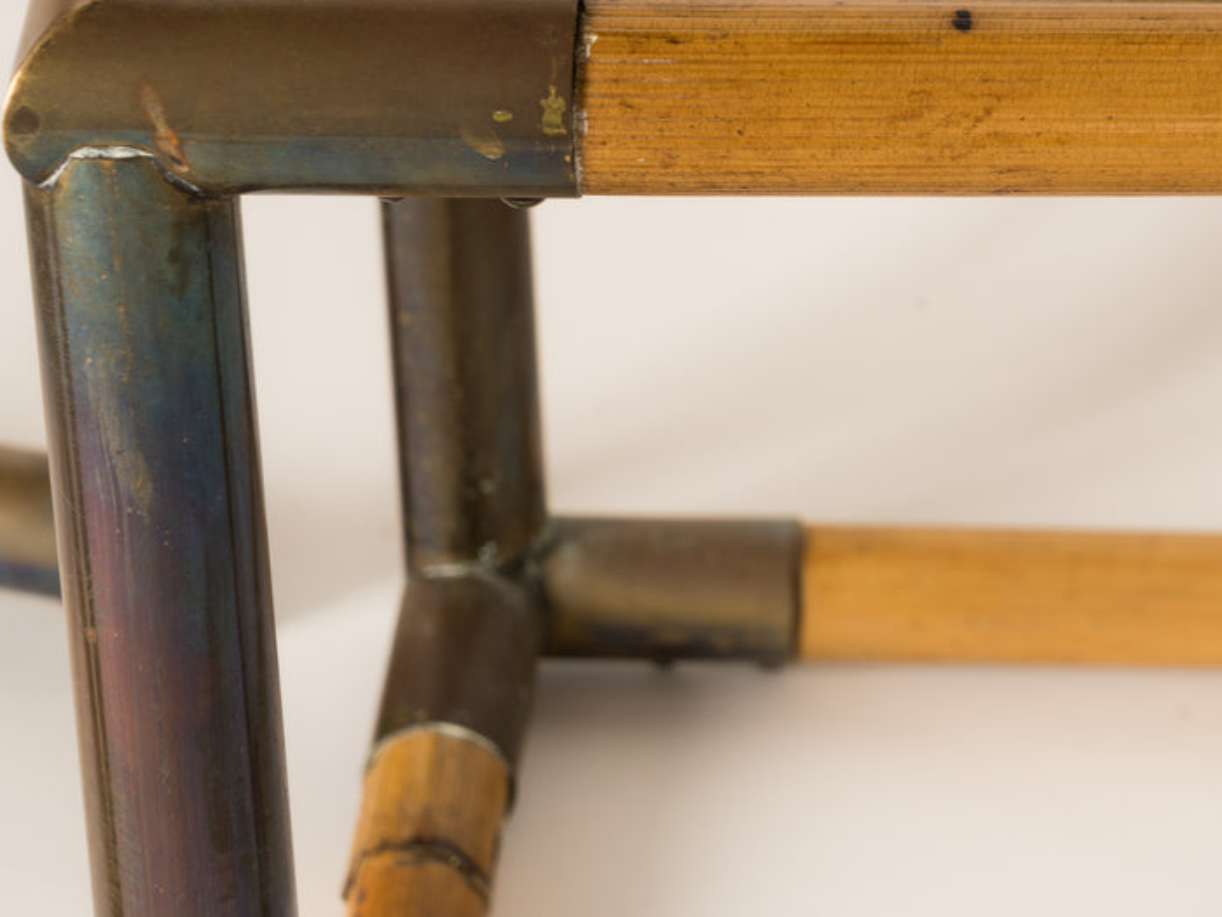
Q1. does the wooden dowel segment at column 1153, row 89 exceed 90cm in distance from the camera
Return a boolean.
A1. false

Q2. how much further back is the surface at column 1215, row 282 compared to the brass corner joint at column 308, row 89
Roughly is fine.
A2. 53cm

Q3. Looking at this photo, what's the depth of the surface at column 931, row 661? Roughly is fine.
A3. 99cm

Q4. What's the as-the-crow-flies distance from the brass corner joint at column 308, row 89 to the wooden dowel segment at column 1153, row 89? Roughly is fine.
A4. 12cm

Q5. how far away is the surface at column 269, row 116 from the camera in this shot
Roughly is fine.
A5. 63cm

